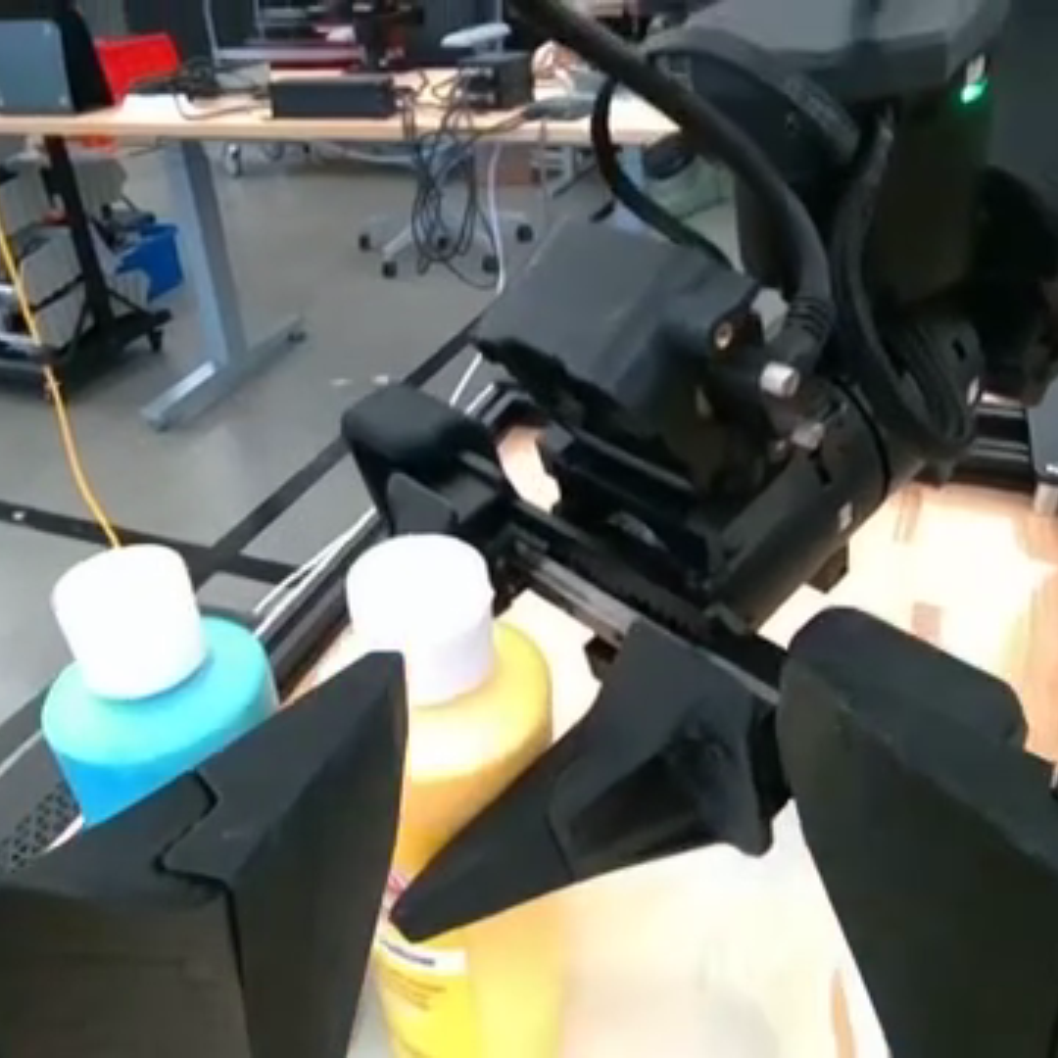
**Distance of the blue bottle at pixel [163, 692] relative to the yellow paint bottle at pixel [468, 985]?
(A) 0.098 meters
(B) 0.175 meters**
(A)

